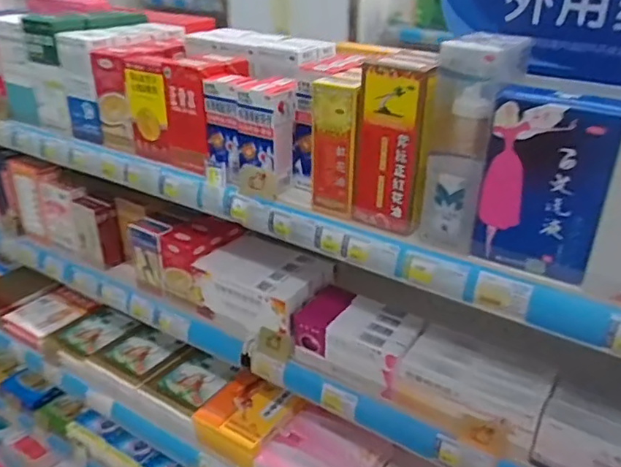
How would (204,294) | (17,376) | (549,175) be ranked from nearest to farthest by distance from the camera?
(549,175) < (204,294) < (17,376)

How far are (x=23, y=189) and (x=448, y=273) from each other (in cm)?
75.4

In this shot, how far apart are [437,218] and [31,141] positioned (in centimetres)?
64.0

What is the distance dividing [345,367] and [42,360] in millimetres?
646

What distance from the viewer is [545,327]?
1.675ft

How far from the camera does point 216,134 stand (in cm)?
68.2

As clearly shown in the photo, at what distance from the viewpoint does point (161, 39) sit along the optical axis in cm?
83.9

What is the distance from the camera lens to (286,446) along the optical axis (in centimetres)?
84.1

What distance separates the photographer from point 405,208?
575 millimetres

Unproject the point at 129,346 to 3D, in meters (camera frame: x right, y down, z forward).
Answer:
(-0.318, 0.199, 1.022)

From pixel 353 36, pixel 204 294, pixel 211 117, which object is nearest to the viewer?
pixel 211 117

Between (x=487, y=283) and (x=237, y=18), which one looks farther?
(x=237, y=18)

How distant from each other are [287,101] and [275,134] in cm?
4.1

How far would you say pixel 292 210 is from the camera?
2.133 ft

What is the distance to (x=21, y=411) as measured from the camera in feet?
4.05

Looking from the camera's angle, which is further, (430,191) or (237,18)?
(237,18)

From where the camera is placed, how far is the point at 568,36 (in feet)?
2.06

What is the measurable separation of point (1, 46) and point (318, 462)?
2.510 feet

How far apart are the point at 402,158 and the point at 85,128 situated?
0.49 metres

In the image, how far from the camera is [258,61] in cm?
75.0

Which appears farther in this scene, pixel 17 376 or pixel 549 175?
pixel 17 376

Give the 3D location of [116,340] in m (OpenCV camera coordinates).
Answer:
(-0.353, 0.194, 1.058)

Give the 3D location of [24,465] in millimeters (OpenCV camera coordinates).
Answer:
(-661, 536, 1348)
